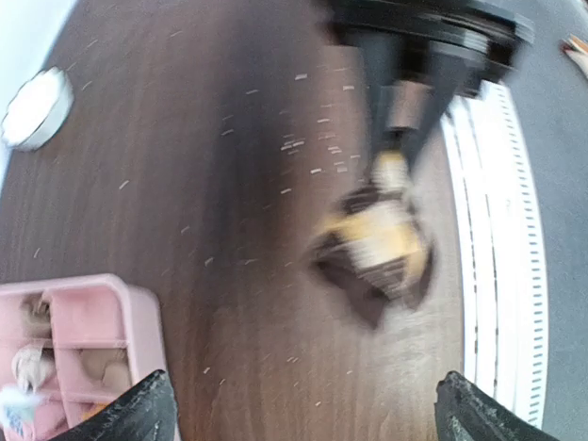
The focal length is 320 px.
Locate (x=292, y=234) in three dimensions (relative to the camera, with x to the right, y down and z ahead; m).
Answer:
(-0.002, 0.015, 0.347)

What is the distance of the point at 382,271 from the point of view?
0.370ft

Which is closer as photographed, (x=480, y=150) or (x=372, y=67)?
(x=372, y=67)

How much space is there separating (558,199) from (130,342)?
54.1cm

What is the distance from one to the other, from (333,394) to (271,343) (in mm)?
87

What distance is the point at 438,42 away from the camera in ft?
0.359

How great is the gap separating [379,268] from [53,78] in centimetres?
57.6

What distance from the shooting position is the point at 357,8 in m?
0.117

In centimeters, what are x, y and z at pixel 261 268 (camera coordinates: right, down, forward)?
(-3.5, 5.1, 33.9)

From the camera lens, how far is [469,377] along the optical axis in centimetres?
29.5

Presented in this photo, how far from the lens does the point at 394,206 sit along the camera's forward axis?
0.421 ft

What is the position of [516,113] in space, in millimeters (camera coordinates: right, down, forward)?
(326, -161, 370)

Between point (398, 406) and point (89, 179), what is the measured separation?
19.12 inches

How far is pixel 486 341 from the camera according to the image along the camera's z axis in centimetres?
30.3

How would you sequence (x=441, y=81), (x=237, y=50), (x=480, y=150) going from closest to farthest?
1. (x=441, y=81)
2. (x=480, y=150)
3. (x=237, y=50)

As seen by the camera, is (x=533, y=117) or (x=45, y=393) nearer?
(x=45, y=393)

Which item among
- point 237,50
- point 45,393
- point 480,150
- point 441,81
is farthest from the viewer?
point 237,50

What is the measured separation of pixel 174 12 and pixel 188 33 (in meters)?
0.079

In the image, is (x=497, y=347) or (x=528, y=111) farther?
(x=528, y=111)

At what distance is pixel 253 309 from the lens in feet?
1.079

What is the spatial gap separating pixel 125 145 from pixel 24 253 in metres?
0.232

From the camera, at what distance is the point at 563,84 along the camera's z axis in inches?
15.06

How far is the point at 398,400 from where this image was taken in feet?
0.971
